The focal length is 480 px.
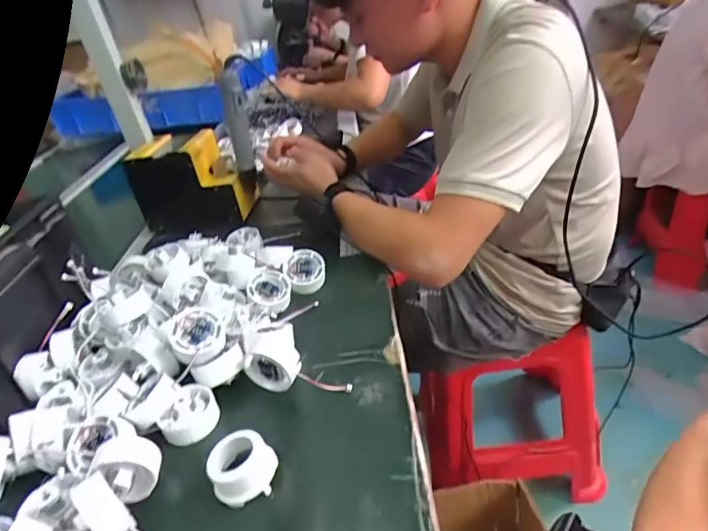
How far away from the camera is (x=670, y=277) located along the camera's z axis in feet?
4.88

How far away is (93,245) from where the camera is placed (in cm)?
216.5

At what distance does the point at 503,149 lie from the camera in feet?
1.86

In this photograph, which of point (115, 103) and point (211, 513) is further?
point (115, 103)

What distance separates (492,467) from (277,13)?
922 mm

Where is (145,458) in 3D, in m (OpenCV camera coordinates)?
(-0.176, 0.162, 0.401)

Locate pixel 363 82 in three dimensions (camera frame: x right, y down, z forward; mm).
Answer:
(26, -488, 1269)

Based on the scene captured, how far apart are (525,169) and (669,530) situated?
42.2cm

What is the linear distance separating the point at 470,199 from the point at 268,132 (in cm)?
74.0

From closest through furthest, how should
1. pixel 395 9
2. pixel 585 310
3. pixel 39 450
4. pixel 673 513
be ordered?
pixel 673 513, pixel 39 450, pixel 395 9, pixel 585 310

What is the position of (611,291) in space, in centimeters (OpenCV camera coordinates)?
(43.4, 4.4, 80.4)

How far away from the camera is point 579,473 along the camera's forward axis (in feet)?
3.32

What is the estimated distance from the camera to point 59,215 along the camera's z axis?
24.49 inches

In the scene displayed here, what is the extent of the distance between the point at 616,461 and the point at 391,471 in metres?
0.91

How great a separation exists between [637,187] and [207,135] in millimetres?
1323

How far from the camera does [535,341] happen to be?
2.677 ft

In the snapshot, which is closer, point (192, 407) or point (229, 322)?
point (192, 407)

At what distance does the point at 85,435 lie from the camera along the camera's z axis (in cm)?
44.0

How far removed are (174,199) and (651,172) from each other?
135.7cm

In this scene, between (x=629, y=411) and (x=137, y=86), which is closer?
(x=137, y=86)

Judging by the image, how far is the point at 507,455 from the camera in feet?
3.24

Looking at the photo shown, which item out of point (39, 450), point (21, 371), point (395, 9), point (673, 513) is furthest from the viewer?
point (395, 9)

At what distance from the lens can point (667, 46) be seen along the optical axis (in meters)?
1.29
